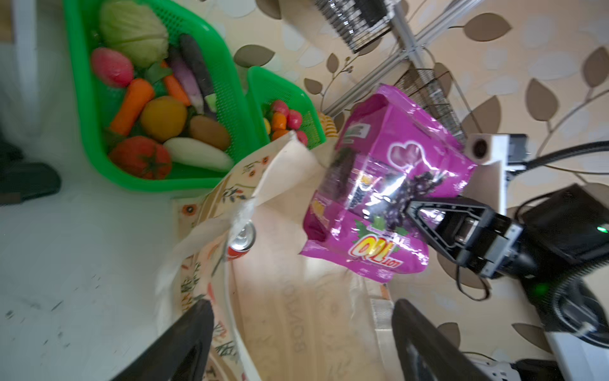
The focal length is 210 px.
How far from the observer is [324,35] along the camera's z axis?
23.77 inches

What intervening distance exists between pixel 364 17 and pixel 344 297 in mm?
458

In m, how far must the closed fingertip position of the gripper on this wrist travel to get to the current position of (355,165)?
0.129

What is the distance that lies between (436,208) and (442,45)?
71.7 centimetres

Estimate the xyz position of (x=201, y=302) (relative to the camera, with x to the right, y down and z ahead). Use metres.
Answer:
(-0.042, 0.043, 0.087)

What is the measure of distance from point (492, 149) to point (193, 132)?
459mm

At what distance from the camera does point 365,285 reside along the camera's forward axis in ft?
1.027

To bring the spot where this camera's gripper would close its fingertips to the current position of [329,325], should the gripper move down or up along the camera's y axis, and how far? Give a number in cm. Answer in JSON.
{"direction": "down", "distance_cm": 14.2}

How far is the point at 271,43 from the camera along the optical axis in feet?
1.877

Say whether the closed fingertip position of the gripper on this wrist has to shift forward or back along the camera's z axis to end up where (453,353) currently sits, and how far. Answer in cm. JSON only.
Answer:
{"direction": "back", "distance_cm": 3.0}

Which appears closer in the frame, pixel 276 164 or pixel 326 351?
pixel 276 164

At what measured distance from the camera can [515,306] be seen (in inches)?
23.18

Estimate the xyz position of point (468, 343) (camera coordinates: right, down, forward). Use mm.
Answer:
(509, 443, 656)

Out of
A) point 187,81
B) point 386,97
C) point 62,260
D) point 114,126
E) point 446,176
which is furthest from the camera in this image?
point 187,81

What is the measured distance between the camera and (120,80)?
1.161 feet

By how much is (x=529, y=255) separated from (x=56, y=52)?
2.364 feet

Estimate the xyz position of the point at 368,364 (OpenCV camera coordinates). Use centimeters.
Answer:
(8.4, 21.2, 27.6)

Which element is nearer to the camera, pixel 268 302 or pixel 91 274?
pixel 91 274

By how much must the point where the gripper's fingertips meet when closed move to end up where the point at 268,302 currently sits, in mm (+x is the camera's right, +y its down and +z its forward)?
(-63, 137, 287)

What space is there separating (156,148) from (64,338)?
0.798 ft

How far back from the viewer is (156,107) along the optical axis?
0.368 metres

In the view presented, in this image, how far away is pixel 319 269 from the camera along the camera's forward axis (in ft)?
1.187

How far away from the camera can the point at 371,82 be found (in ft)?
2.692

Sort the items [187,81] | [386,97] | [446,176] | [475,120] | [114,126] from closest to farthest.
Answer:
[386,97] < [446,176] < [114,126] < [187,81] < [475,120]

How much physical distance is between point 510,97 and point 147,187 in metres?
0.870

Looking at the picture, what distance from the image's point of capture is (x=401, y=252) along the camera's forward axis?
0.220 m

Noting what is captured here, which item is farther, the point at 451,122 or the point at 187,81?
the point at 451,122
